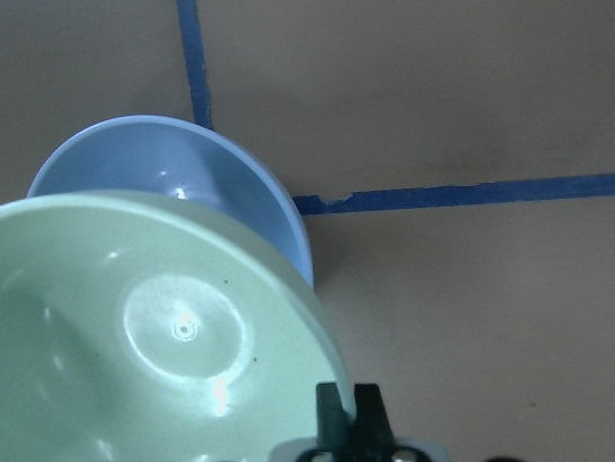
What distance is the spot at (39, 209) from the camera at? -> approx. 14.2 centimetres
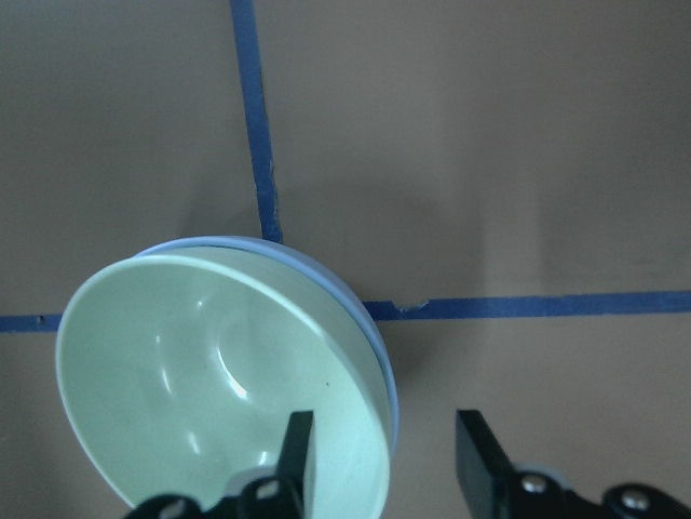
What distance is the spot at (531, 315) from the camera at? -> approx. 22.1 centimetres
